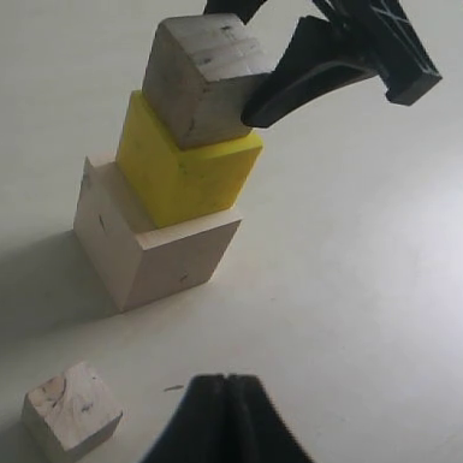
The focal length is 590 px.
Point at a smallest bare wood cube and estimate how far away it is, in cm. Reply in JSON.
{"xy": [72, 413], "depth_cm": 32.8}
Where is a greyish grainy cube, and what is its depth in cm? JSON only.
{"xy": [200, 75], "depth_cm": 29.3}
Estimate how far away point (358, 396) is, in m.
0.442
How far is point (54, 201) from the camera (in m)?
0.456
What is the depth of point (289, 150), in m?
0.581
